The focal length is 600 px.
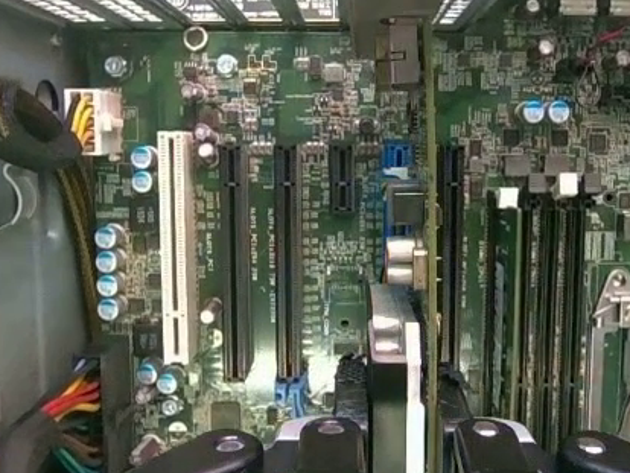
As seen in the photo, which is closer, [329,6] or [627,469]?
[627,469]

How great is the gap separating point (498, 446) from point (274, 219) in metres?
0.145

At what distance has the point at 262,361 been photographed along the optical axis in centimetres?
24.1

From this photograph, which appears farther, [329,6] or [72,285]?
[72,285]

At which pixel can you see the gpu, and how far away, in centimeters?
[397, 377], 13.2 centimeters

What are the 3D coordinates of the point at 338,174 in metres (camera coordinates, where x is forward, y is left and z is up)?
(0.220, -0.009, 0.023)

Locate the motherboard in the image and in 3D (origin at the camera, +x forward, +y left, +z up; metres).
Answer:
[260, 96], at (0.226, 0.020, 0.053)

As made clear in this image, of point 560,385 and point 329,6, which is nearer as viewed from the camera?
point 329,6

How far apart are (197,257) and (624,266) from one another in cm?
16.6

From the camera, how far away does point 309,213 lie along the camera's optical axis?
23.1 centimetres

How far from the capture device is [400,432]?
0.132m

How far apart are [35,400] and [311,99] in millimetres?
142

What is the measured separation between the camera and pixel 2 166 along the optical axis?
19.0cm

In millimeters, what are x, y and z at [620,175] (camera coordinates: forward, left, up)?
(220, -117, 23)

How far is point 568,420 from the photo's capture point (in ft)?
0.768

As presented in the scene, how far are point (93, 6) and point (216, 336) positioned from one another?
126 millimetres

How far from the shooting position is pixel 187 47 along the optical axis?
22.3 centimetres

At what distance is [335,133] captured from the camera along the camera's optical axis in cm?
22.6

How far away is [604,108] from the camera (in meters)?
0.217
